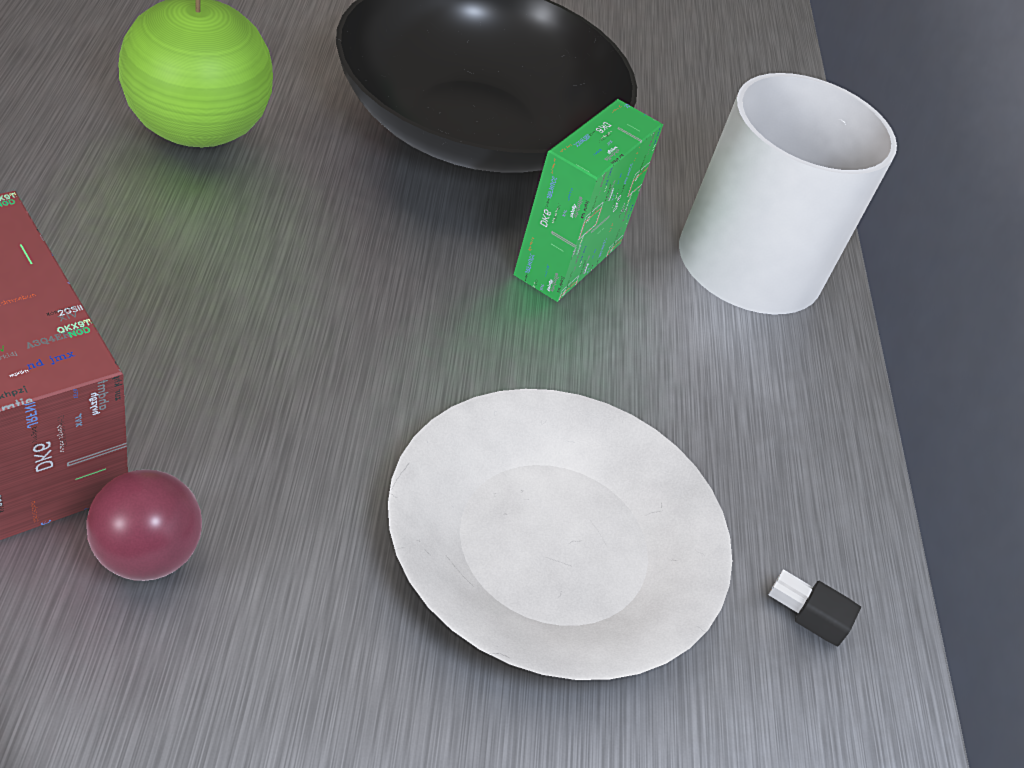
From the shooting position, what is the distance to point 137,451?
1.655 feet

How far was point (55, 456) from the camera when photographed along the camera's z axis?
0.45 metres

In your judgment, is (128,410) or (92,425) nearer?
(92,425)

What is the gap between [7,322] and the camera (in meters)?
0.44

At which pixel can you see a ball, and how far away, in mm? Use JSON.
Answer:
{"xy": [144, 525], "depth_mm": 436}

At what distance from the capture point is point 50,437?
437mm

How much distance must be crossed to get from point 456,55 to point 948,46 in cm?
73.8

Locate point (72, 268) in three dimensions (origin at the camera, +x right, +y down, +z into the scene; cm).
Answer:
(-21.3, -5.6, 56.9)

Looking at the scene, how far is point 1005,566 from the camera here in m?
0.95

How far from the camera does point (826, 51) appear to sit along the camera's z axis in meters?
1.68

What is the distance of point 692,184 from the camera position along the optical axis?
72.4 centimetres

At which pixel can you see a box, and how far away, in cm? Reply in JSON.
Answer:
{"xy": [586, 198], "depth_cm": 57.5}

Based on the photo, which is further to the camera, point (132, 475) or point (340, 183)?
point (340, 183)

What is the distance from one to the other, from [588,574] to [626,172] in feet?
0.70

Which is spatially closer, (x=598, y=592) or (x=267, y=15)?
(x=598, y=592)

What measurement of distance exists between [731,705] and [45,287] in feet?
1.05

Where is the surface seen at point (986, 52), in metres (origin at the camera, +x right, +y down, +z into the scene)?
(0.473, -0.330, 1.171)

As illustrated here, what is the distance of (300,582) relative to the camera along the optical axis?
0.48 meters

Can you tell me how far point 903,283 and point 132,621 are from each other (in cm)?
100.7
